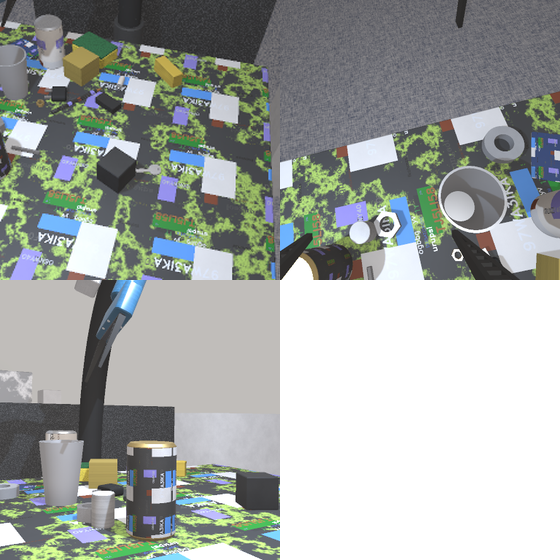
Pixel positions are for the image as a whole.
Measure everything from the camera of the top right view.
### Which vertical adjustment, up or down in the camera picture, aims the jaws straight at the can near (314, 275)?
Down

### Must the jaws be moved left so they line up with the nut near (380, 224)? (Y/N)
Y

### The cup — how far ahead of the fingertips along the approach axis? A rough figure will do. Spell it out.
Twenty centimetres

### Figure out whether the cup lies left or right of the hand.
Right

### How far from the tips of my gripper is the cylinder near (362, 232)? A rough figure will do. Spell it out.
Nineteen centimetres

